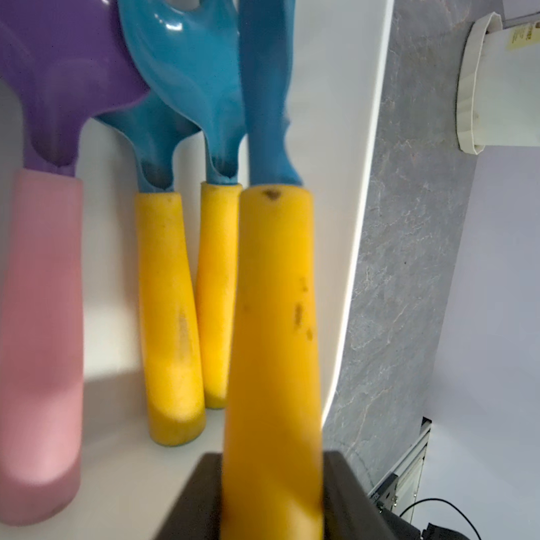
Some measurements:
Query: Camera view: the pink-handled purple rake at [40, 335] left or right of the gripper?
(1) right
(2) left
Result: (2)
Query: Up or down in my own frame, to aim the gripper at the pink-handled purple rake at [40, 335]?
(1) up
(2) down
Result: (1)
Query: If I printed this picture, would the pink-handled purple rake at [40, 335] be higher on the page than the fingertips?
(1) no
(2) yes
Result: (2)
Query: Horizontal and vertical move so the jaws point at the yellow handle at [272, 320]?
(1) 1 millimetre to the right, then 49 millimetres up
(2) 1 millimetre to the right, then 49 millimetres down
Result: (1)
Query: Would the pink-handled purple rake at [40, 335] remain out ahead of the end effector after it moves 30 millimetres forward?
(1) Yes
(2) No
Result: (2)
